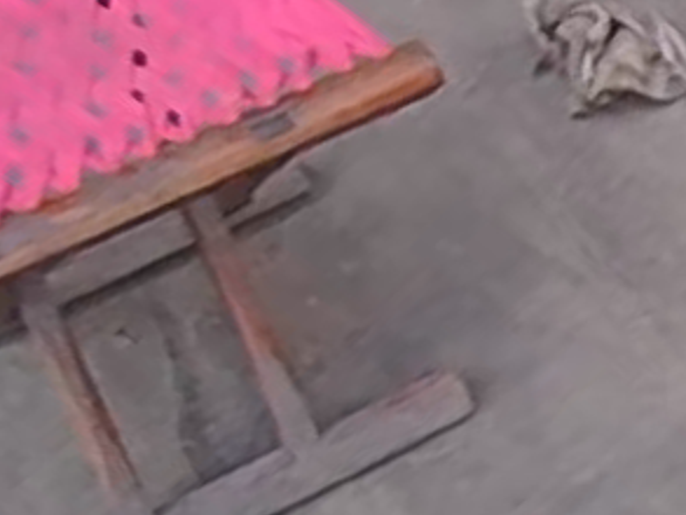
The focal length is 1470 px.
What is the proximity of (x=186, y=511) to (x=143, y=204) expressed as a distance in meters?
0.253

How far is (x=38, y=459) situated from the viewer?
0.959 metres

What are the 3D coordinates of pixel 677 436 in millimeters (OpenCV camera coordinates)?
(209, 112, 900)

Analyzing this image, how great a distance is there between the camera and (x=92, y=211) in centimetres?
68.9

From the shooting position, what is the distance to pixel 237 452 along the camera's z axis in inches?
36.50

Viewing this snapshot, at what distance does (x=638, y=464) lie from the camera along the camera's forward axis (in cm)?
89.1

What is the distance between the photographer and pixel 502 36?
1158 mm

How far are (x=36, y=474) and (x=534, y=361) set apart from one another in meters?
0.325

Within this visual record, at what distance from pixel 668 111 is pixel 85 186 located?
1.718ft

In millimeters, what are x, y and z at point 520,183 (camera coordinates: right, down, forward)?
(126, -52, 1035)

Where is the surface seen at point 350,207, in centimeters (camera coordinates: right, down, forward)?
(0.6, -3.5, 103.3)

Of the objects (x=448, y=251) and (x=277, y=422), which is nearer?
(x=277, y=422)

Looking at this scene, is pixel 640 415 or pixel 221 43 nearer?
pixel 221 43

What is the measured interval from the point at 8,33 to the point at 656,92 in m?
0.503

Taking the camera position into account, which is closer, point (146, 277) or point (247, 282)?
point (247, 282)

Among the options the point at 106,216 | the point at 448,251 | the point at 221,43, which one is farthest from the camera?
the point at 448,251

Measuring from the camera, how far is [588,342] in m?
0.951

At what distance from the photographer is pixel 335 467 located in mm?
900

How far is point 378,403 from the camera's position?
3.020 ft

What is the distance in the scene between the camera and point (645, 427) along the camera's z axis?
90.9cm

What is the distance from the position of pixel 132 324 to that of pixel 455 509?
10.31 inches

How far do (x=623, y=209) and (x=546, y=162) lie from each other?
0.067m

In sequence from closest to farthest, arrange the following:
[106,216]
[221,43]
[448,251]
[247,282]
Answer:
[106,216]
[221,43]
[247,282]
[448,251]
